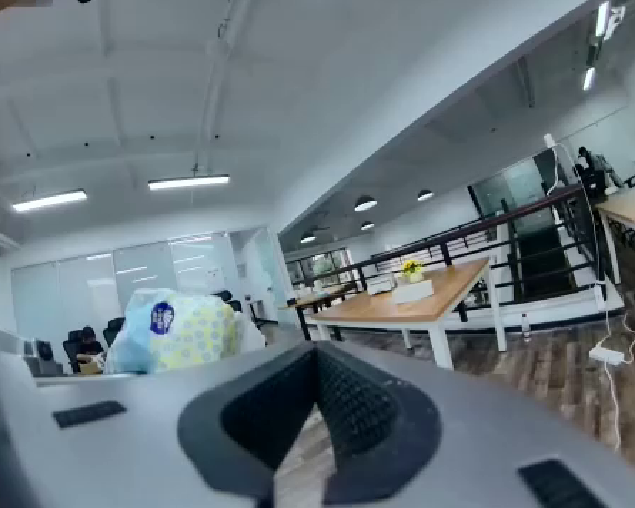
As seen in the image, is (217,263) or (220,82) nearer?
(220,82)

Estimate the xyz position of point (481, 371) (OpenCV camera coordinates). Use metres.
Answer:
(1.184, 0.875, 1.260)

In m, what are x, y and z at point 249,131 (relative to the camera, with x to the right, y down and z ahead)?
(-1.220, -2.158, 3.368)

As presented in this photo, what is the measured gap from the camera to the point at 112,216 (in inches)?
123.31

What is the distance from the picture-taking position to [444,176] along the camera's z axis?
6.514 meters

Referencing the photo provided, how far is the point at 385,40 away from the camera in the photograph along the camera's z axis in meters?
1.703

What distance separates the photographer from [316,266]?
23.593ft

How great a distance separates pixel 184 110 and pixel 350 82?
7.877 ft

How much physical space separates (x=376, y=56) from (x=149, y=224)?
4.574 metres

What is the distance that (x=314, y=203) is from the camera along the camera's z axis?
3.492m

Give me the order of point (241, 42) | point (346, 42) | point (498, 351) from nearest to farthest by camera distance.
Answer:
point (498, 351) < point (241, 42) < point (346, 42)

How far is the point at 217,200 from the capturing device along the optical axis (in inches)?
165.39

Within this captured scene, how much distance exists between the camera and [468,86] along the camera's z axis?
133.2 centimetres

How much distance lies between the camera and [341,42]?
2118 millimetres

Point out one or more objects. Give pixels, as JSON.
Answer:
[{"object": "packet", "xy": [173, 330]}]

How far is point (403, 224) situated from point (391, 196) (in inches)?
50.61

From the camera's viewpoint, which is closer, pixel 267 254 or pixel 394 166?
pixel 267 254

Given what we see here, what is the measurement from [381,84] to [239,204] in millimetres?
3560
